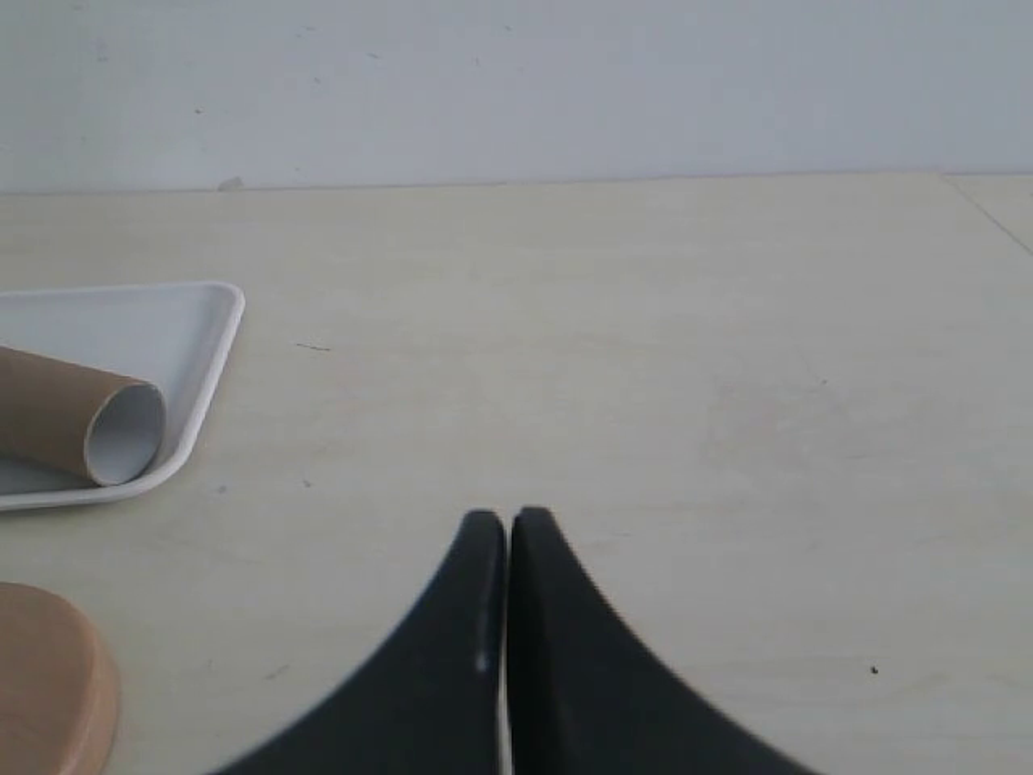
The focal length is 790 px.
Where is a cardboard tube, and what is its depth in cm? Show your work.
Position in the image: (91, 423)
Edges: (63, 468), (87, 366)
Span in pixels = sqrt((87 - 63)^2 + (468 - 366)^2) = 105 px
True span: about 4.8 cm
Distance from the camera = focal length * true span / span in pixels = 790 * 4.8 / 105 = 36.1 cm
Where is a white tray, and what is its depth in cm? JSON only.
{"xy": [167, 335], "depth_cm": 48.6}
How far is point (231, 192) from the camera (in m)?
0.67
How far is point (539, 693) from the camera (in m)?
0.07
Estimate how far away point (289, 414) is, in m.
0.42
